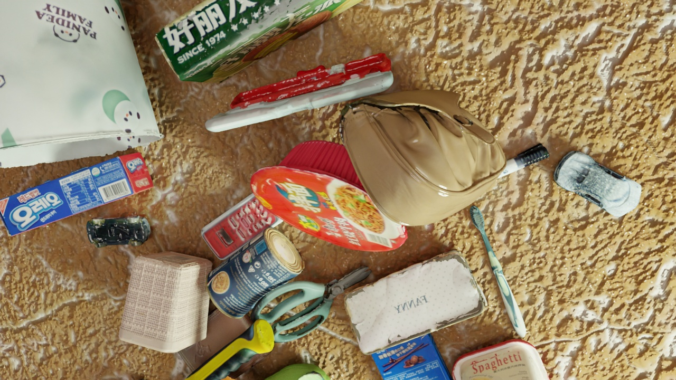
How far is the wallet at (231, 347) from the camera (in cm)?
70.4
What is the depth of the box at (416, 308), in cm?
62.0
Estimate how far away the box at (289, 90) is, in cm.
55.0
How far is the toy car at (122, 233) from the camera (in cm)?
68.8
